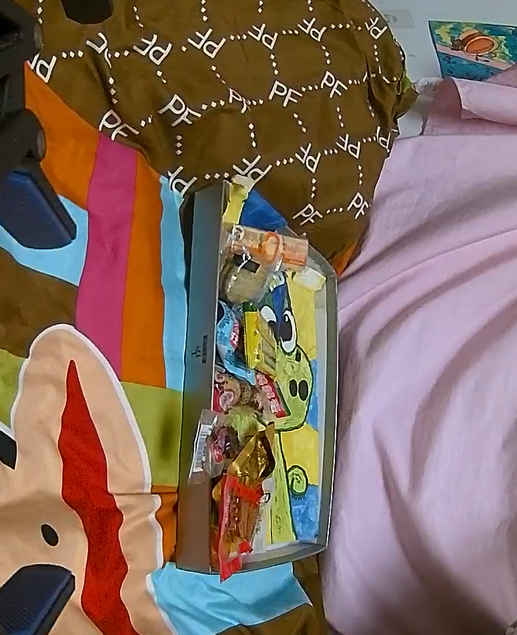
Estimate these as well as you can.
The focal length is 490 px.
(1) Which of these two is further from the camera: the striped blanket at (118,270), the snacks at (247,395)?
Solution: Probably the snacks.
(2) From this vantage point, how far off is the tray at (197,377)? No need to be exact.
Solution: Its depth is about 16 inches.
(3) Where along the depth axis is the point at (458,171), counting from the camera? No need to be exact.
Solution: It's roughly 26 inches from the lens.
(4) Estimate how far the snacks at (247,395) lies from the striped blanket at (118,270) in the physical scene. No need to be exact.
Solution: Just about 6 inches.
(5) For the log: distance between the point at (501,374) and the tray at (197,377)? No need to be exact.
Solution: Just about 17 inches.
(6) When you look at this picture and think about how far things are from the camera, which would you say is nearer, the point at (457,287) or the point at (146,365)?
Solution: It looks like the point at (146,365) is nearer.
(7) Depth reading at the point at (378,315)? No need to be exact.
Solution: About 25 inches from the camera.
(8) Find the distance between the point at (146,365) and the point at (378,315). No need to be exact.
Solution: I'd say 14 inches.
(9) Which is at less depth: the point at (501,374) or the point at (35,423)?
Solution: The point at (35,423) is closer.
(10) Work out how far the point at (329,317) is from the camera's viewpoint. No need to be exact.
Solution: 25 inches or so.
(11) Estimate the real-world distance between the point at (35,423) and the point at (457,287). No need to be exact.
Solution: I'd say 22 inches.
